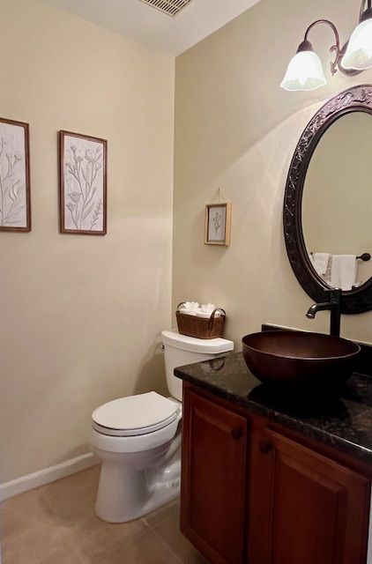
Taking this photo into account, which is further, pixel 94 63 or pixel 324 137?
pixel 94 63

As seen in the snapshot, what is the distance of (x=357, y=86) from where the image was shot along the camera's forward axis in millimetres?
1442

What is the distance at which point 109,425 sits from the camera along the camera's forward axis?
1718 mm

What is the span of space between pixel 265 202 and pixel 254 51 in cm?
78

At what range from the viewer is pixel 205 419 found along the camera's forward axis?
138 centimetres

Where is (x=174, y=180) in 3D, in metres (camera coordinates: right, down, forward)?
(-0.08, -0.68, 2.46)

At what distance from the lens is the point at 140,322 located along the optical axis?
2.40 m

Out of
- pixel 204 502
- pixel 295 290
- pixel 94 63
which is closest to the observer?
pixel 204 502

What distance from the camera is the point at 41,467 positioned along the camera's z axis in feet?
6.74

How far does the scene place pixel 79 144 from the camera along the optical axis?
2.03 meters

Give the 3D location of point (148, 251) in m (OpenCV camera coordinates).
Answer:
(-0.24, -0.20, 2.40)

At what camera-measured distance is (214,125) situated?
2127mm

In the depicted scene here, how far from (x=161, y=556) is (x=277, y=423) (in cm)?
98

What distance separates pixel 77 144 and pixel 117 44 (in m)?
0.67

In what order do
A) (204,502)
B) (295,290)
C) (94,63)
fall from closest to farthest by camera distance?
(204,502)
(295,290)
(94,63)

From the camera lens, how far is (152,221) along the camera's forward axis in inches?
94.6

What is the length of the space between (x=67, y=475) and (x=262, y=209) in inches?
73.5

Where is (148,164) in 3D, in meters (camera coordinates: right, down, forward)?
(-0.24, -0.75, 2.35)

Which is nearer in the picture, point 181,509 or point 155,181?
point 181,509

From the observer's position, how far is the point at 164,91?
93.0 inches

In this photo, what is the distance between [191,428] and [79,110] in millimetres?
1745

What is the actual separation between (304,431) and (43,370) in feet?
4.95

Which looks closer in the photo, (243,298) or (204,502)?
(204,502)
